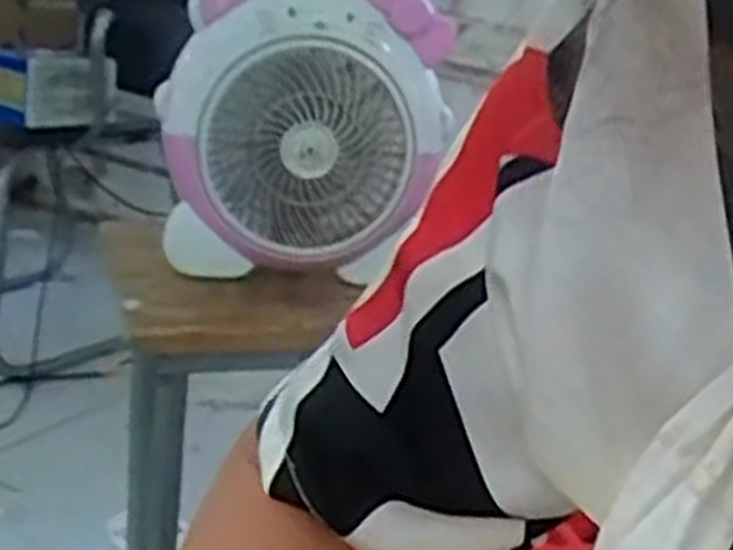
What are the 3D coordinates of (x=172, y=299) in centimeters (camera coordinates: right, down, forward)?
(-17.4, 2.2, 98.3)

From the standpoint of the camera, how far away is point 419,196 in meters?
1.017

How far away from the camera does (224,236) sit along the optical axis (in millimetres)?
1014

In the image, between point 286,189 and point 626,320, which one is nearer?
point 626,320

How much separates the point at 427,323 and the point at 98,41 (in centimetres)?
182.7

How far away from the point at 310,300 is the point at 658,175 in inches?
29.14

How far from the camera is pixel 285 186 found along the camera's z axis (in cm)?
99.8

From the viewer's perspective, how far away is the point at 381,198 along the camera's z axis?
1.060 m

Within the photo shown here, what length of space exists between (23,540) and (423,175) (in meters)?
0.839

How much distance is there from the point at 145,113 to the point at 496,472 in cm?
209.2

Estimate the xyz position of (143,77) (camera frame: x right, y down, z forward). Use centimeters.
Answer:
(-46.8, -41.4, 230.1)

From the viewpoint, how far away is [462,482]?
32.5 cm

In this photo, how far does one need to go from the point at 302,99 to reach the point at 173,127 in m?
0.117

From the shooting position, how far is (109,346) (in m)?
2.143

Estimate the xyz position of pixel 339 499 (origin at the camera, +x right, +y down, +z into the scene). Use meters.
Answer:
(-0.008, 0.070, 0.344)

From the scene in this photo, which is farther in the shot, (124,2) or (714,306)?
(124,2)

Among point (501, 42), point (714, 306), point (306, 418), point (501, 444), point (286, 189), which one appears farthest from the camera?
point (501, 42)

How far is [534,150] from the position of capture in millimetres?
286

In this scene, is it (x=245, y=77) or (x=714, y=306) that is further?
(x=245, y=77)

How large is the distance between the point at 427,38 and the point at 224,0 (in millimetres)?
191

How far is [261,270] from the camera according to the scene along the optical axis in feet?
3.414

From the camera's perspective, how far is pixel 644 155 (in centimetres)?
24.8

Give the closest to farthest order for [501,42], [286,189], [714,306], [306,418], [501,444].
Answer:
1. [714,306]
2. [501,444]
3. [306,418]
4. [286,189]
5. [501,42]
